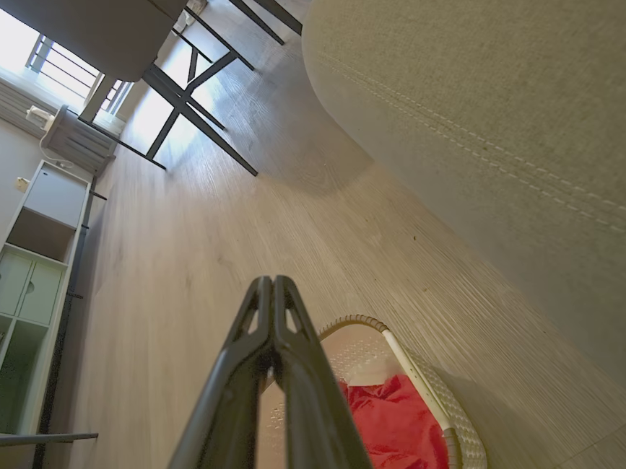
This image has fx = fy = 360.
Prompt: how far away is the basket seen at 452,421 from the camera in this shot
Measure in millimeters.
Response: Approximately 351 mm

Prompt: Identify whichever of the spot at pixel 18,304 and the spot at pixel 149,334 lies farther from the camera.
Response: The spot at pixel 18,304

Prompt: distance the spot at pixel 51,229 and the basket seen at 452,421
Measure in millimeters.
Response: Approximately 2621 mm

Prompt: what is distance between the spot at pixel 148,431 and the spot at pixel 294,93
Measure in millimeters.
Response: Approximately 1129 mm

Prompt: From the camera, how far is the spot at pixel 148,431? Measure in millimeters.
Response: Approximately 966 mm

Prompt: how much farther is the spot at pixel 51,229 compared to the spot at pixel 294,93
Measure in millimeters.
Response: Approximately 1003 mm

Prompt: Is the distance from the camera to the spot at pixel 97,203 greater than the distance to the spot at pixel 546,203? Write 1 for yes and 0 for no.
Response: 1

